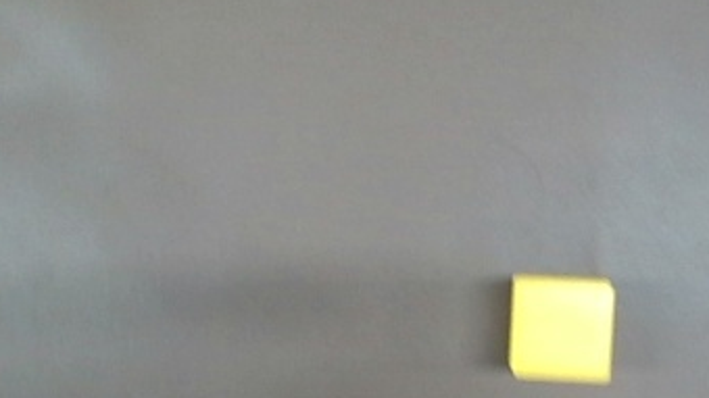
Prompt: Jaw opening for the yellow block?
Response: roughly 2.0 inches

Prompt: I'd like the distance from the camera to the yellow block.
Response: roughly 15.9 inches

